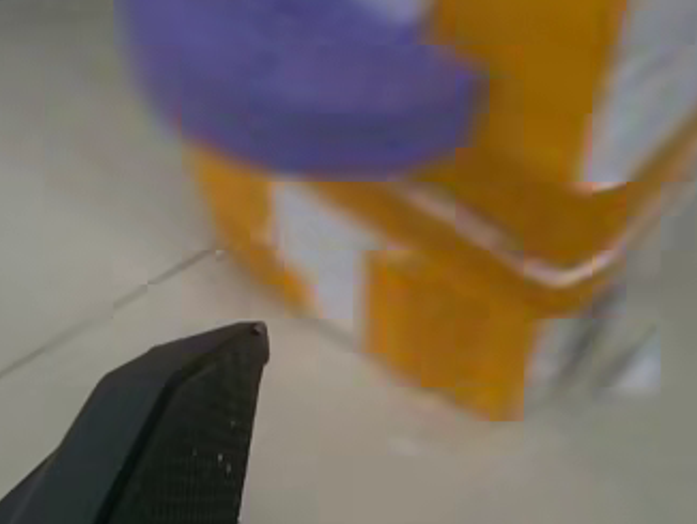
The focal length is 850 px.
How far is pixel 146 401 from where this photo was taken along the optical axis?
0.249 feet

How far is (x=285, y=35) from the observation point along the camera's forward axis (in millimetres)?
184

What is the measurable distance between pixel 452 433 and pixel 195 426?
0.216 m

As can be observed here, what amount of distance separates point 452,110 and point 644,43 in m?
0.042

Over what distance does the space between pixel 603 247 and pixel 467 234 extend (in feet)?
0.120

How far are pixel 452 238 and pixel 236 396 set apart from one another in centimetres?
14.7

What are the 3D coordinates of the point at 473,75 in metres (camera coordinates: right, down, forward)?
(0.027, -0.040, 0.181)

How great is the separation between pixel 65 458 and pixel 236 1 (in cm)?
13.8

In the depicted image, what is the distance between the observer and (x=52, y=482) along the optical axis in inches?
2.67

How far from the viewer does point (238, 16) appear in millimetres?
186

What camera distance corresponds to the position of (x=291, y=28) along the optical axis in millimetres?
185

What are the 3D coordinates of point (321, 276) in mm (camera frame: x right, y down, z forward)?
(-9, 5, 295)

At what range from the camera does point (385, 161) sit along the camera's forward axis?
0.624 feet

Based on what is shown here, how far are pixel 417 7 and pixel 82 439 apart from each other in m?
0.134

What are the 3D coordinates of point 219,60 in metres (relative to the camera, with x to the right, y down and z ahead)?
(-0.026, -0.042, 0.182)

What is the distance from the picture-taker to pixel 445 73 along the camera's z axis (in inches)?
7.10

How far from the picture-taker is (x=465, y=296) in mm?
248

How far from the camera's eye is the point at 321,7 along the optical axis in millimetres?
188
